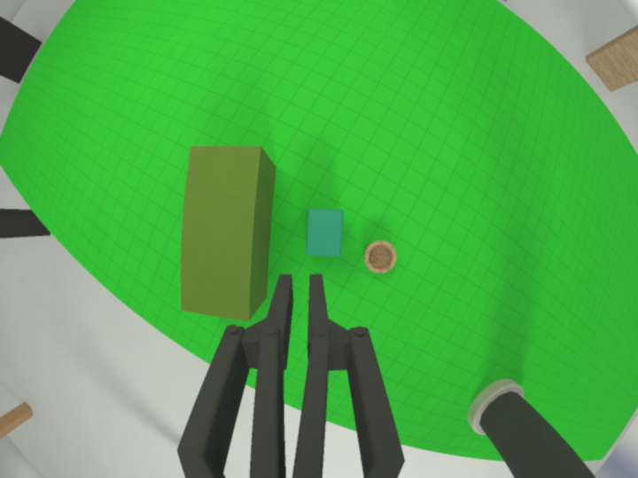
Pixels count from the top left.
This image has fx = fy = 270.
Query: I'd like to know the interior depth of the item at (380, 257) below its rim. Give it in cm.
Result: around 1.0 centimeters
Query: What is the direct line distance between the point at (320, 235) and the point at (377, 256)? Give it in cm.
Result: around 7.4 centimeters
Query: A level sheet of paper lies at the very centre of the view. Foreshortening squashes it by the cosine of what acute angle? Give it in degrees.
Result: around 3 degrees
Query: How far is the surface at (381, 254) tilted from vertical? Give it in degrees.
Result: around 90 degrees
